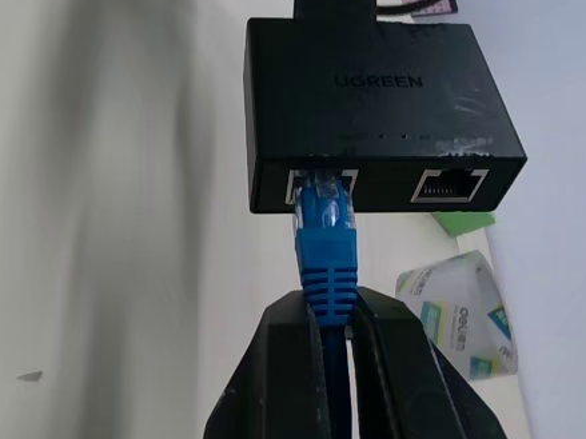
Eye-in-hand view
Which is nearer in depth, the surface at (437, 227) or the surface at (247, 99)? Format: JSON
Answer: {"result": "surface at (247, 99)"}
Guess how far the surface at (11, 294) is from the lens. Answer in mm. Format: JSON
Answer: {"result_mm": 137}
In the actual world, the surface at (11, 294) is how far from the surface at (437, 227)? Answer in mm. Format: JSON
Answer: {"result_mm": 429}
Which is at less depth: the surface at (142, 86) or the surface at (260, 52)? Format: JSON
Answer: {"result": "surface at (260, 52)"}
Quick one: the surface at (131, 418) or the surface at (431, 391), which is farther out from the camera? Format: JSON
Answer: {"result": "surface at (131, 418)"}
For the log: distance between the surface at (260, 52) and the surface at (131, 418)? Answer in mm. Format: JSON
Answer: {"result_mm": 113}
